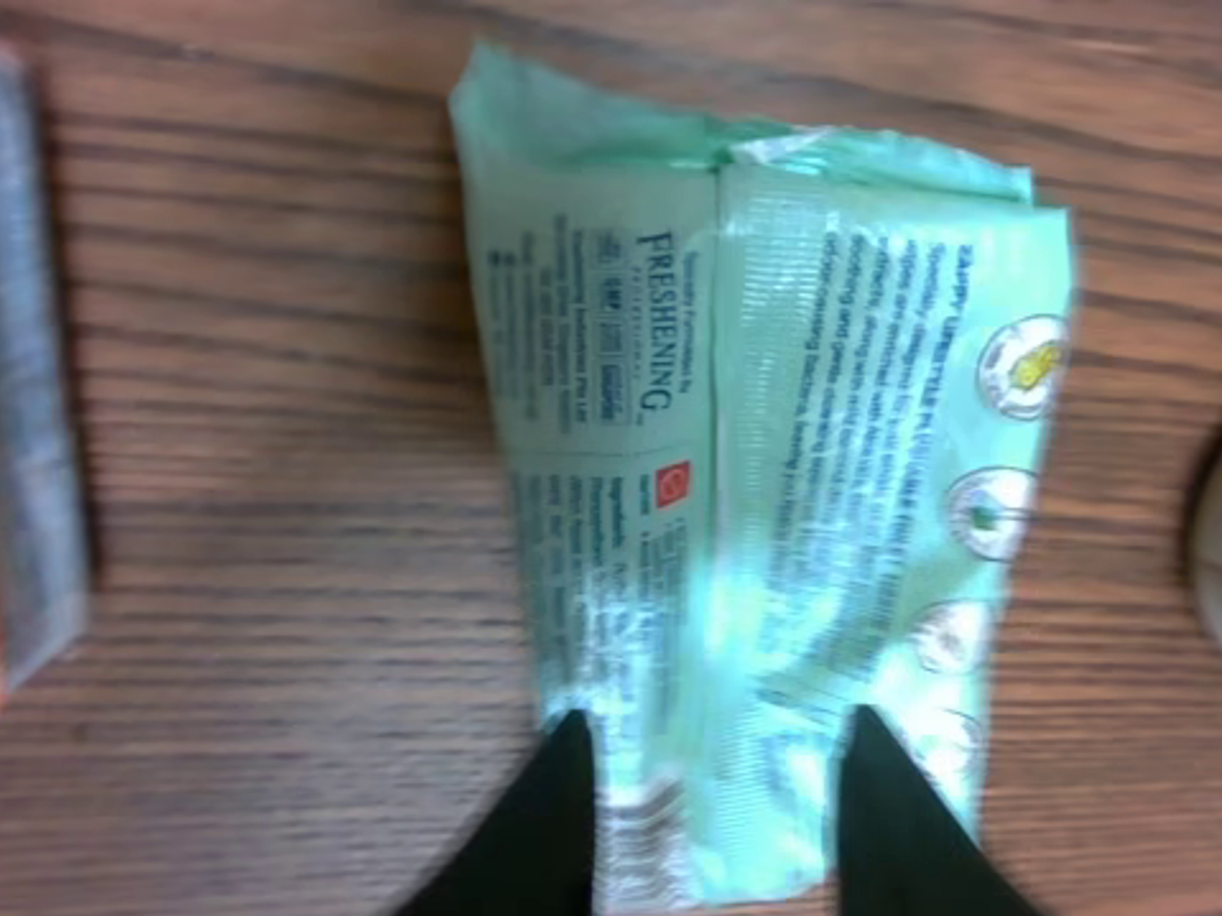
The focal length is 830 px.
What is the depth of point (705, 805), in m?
0.114
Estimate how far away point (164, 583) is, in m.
0.119
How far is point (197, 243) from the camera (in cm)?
10.7
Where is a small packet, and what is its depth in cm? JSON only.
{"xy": [774, 292], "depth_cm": 9.1}
